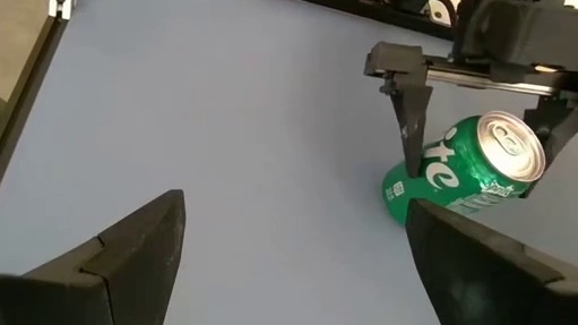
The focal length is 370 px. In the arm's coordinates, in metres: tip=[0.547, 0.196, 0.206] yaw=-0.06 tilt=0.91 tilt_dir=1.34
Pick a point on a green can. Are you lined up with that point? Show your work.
Green can: at (482, 164)
Where the gripper would land, going straight down: (221, 303)
Gap right in the picture ≈ 0.164 m
Gap up in the picture ≈ 0.082 m
Picture right, in the arm's axes = (cos(yaw), sin(yaw)) = (cos(-0.06), sin(-0.06)) = (0.998, -0.060)
Picture up, in the arm's axes = (-sin(yaw), cos(yaw)) = (0.060, 0.998)
Move = gap right × picture right + gap up × picture up = 0.164 × (0.998, -0.060) + 0.082 × (0.060, 0.998) = (0.169, 0.072) m
Goal = tip + move = (0.547, 0.196) + (0.169, 0.072) = (0.716, 0.268) m
Distance to move = √(0.169² + 0.072²) = 0.184 m
Lined up (within 0.02 m)? 0.184 ≥ 0.02, so no
